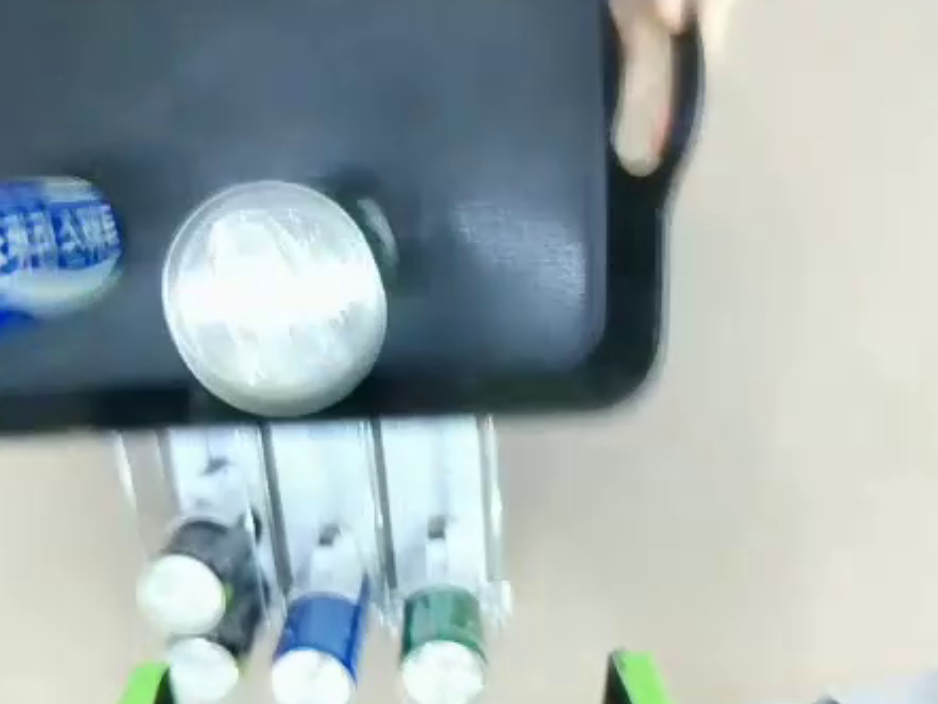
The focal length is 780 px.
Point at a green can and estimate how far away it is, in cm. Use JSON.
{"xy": [443, 666], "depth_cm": 41.4}
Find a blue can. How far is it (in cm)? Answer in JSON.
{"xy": [315, 662], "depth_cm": 41.6}
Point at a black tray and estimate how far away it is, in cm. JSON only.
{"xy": [90, 73], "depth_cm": 33.3}
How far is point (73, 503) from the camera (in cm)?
54.8
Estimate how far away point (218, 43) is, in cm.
32.8
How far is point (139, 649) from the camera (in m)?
0.58
